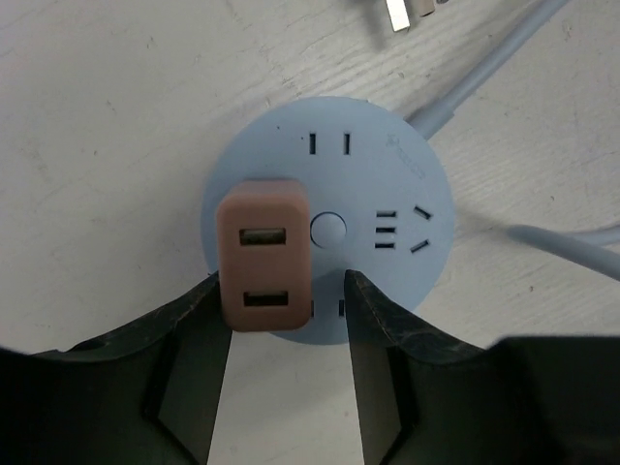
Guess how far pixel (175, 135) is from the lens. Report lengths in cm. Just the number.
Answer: 16.6
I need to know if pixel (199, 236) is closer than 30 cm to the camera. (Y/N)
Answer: Y
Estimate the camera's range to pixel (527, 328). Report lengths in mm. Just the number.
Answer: 195
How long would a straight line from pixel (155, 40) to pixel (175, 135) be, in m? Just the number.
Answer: 0.039
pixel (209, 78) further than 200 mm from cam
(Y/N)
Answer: N
